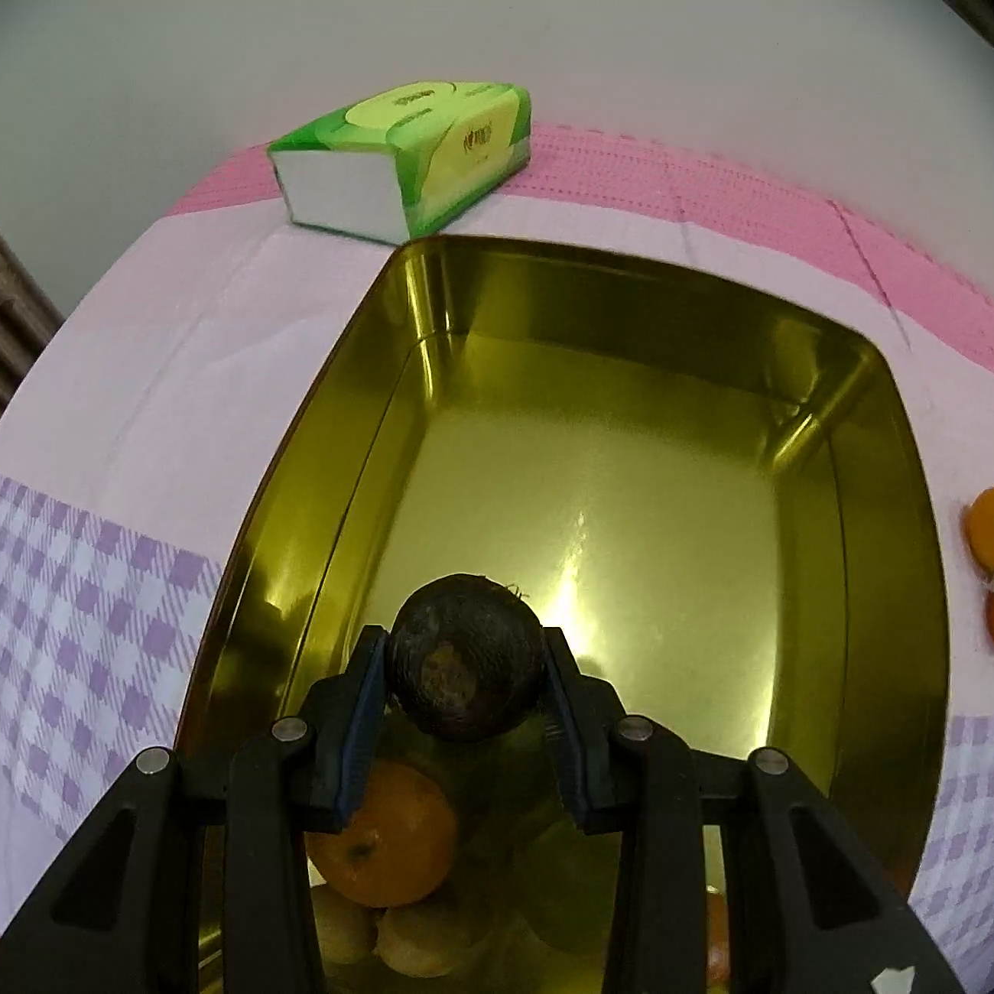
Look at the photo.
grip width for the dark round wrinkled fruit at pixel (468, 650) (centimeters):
3.7
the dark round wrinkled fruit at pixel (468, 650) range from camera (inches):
4.0
